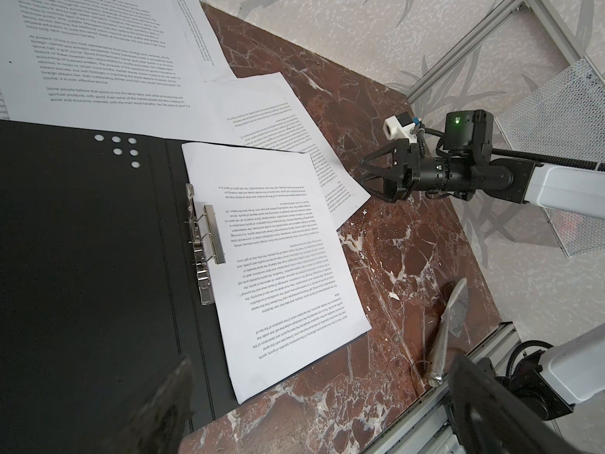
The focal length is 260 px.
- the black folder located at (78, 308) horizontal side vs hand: Left.
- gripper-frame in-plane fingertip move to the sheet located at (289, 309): Left: 37 millimetres, down: 164 millimetres.
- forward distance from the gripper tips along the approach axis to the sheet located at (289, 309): 197 millimetres.
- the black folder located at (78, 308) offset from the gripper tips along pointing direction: 112 millimetres.
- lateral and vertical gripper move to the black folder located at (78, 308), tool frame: Left: 209 millimetres, down: 77 millimetres.
